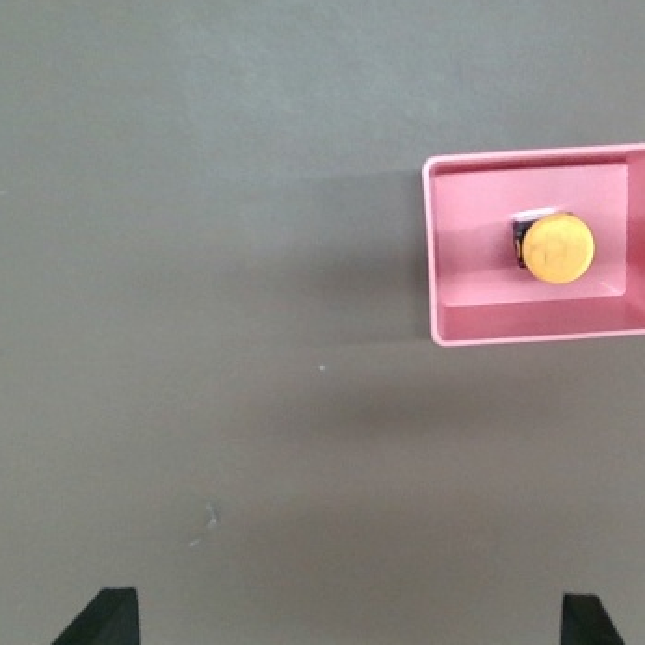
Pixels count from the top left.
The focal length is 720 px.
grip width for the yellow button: 3.8 cm
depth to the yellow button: 39.7 cm
